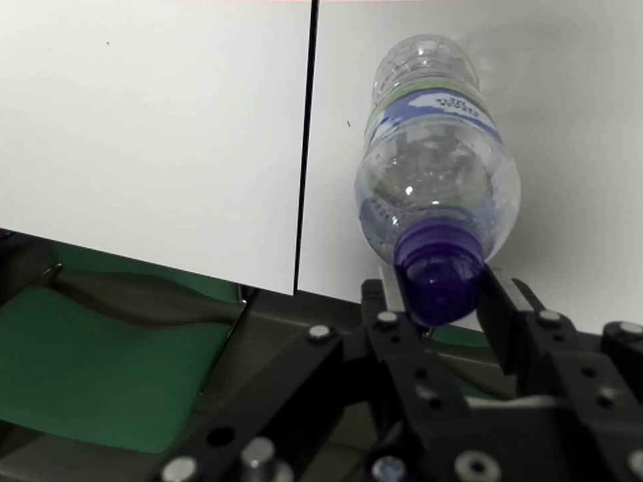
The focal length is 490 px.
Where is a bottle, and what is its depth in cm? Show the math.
Location: (438, 168)
Endpoints: (358, 211), (504, 148)
Apparent size = √((504 − 358)² + (211 − 148)²) = 159 px
Actual size ≈ 6.3 cm
Distance = focal length × actual size / apparent size = 490 × 6.3 / 159 = 19.4 cm
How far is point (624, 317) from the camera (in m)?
0.489
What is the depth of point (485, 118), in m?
0.206
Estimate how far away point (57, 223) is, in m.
0.564
